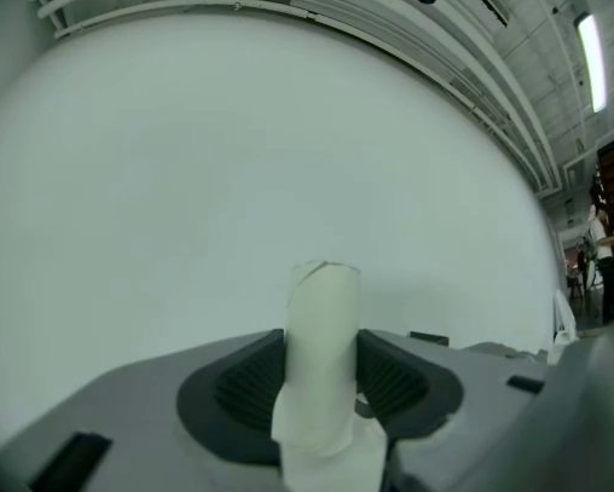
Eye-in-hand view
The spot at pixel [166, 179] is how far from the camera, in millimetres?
258 mm

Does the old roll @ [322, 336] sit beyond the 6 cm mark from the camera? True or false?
true

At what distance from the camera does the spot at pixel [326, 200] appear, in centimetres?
32.9 cm

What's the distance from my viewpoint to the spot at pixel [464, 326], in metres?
0.347 m

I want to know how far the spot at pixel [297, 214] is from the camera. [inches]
12.0 in

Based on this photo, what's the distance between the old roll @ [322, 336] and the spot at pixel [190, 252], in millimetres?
233 mm

